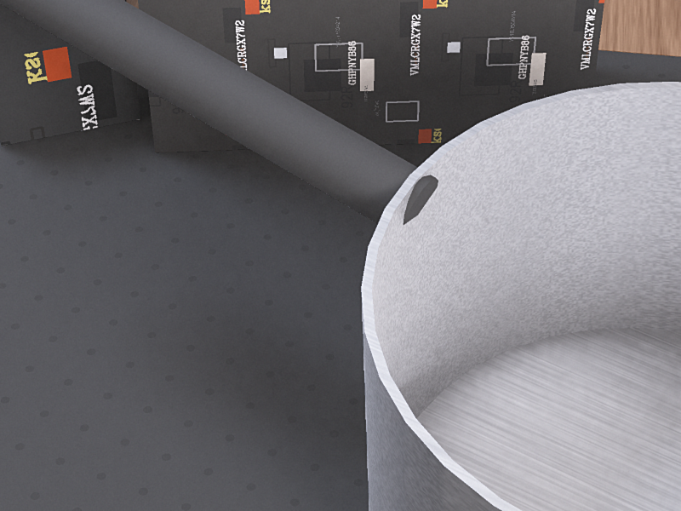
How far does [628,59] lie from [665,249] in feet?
0.586

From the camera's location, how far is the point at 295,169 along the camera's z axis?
50.8 cm

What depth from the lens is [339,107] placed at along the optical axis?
67.1cm

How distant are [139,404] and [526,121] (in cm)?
17.6

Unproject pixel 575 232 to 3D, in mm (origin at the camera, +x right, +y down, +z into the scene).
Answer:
(83, -8, 566)

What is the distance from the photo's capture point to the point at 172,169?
2.219 ft

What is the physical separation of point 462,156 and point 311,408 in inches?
4.75

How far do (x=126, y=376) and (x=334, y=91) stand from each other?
15.4cm

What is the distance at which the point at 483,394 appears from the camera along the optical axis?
579mm

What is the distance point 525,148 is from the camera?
1.743 ft

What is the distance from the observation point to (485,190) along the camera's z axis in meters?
0.532

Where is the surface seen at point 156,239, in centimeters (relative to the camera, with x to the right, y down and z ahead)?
(-7.4, -0.6, 64.5)

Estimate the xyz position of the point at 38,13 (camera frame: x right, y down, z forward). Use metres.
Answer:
(-0.100, -0.080, 0.533)

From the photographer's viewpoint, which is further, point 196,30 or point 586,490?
point 196,30

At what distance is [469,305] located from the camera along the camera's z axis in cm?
56.3

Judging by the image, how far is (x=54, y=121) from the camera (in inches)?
27.02

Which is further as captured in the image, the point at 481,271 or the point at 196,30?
the point at 196,30

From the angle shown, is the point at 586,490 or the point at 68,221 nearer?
the point at 586,490

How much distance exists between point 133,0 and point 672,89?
323 mm

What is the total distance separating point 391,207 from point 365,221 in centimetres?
16.6

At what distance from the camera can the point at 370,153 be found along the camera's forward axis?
1.643 ft
